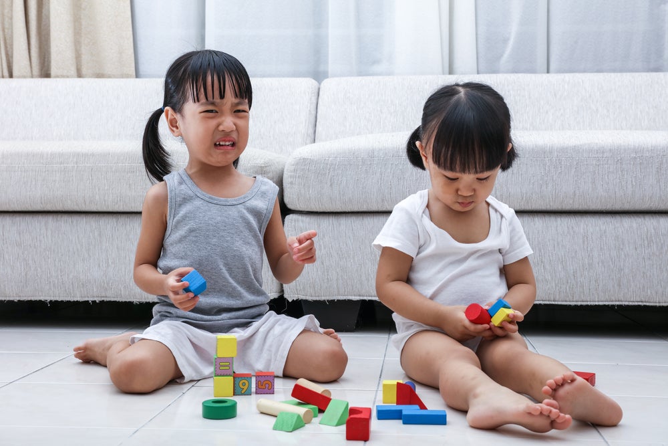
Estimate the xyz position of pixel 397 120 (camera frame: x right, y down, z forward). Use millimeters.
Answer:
(193, -315, 2199)

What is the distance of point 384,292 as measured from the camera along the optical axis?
1264mm

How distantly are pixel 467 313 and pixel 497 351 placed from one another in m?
0.08

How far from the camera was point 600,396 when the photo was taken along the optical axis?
0.94 meters

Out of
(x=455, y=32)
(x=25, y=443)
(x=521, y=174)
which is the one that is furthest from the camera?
(x=455, y=32)

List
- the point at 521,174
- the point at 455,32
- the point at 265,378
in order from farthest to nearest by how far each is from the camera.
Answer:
the point at 455,32
the point at 521,174
the point at 265,378

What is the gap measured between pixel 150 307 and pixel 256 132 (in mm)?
618

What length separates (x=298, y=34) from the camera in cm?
261

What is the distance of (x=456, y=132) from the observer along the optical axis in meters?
1.17

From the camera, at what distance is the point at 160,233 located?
1307mm

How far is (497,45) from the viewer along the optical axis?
253 cm

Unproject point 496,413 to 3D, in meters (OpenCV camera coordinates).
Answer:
(0.21, 0.24, 0.91)

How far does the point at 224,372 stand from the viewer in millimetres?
1127

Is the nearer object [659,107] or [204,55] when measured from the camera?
[204,55]

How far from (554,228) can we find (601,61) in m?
1.15

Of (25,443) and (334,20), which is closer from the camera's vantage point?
(25,443)

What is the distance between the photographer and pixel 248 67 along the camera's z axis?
8.63 feet

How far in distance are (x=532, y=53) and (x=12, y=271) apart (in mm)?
1803

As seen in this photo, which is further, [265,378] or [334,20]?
[334,20]

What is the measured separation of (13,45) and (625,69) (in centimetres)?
215

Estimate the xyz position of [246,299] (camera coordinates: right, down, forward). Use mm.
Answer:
(-160, 140, 1312)

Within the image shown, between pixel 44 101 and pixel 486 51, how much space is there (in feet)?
4.93

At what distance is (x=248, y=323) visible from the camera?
1.31m
